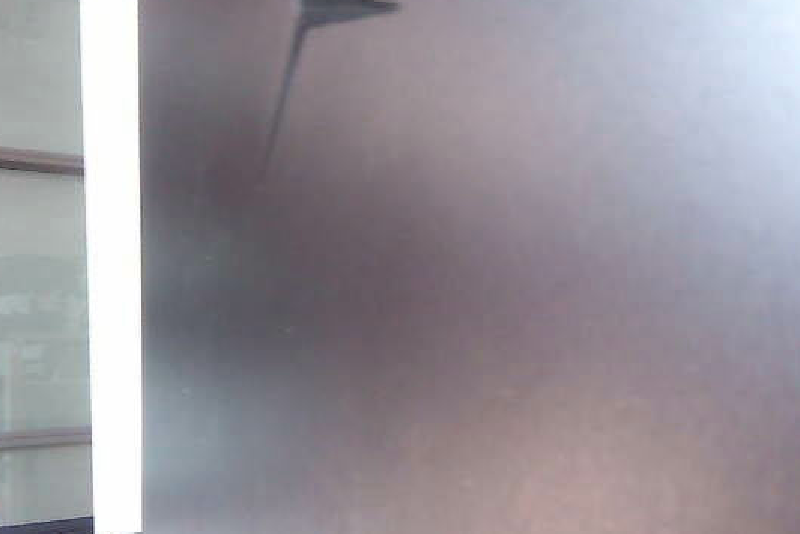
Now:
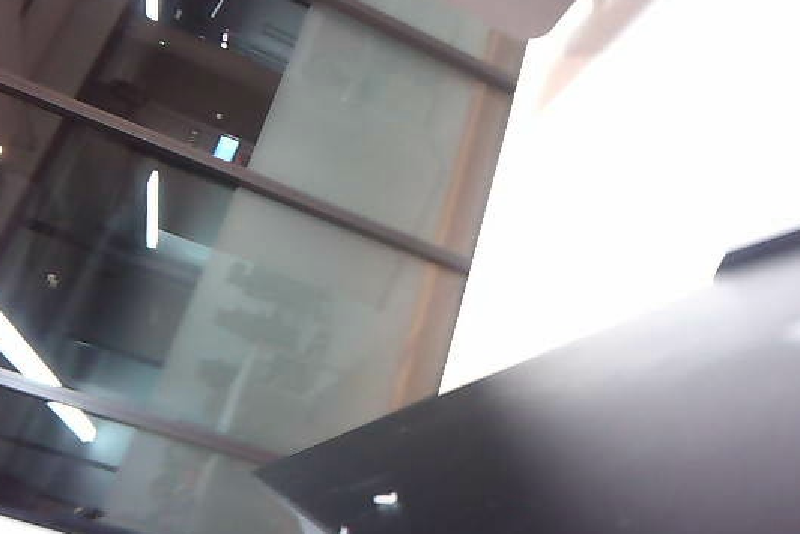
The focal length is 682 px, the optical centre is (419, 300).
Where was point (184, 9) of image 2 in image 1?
out of view
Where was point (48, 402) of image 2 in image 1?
out of view
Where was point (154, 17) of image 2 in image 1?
out of view
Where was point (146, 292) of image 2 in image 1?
out of view
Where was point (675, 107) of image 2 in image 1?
out of view
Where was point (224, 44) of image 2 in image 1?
out of view
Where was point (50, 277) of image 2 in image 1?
out of view
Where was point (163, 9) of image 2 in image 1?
out of view
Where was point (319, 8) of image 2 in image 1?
out of view
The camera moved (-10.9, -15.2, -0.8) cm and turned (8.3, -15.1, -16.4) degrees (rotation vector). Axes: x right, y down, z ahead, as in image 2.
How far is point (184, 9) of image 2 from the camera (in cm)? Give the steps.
Same point in image 1: out of view, so can't triangulate
Depth by eye ≈ 250.6 cm
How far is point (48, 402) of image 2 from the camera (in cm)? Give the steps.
Same point in image 1: out of view, so can't triangulate
Depth by eye ≈ 211.2 cm
